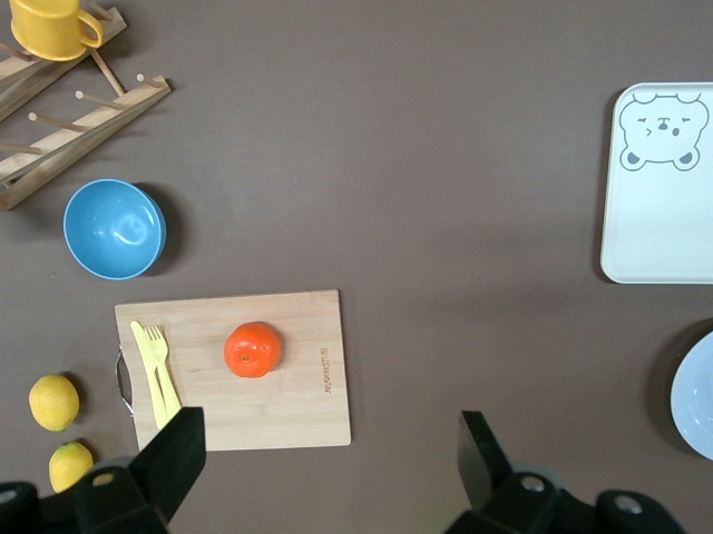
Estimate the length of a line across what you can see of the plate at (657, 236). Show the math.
Real span ≈ 27.0 cm
Edges: (656, 83), (656, 283)
Span in pixels = 283 - 83 = 200 px
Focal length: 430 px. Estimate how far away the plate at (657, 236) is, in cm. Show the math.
Depth = focal length × real span / span in pixels = 430 × 27.0 / 200 = 58.0 cm
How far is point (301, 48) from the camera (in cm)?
58.1
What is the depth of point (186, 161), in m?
0.608
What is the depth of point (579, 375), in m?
0.633
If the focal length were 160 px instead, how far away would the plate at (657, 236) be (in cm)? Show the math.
Depth = focal length × real span / span in pixels = 160 × 27.0 / 200 = 21.6 cm
